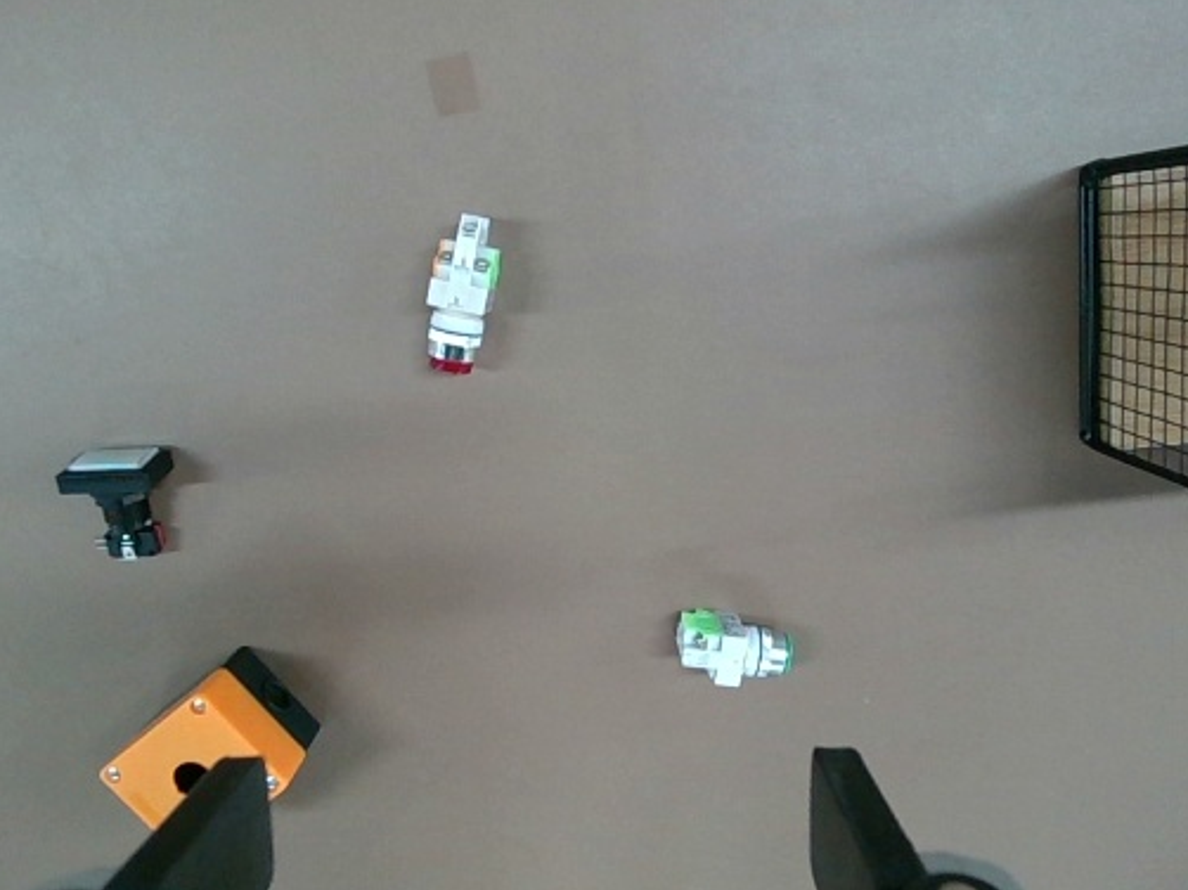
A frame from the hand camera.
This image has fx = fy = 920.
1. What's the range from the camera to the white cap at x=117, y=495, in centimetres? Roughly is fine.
Roughly 50 cm.
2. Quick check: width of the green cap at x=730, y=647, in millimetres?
Roughly 37 mm.
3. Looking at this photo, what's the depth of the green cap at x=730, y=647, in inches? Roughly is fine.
Roughly 20 in.
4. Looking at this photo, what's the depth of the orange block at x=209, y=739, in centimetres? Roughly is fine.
Roughly 49 cm.
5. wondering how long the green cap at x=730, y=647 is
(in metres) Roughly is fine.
Roughly 0.07 m.
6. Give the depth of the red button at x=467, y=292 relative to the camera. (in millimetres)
Roughly 471 mm.
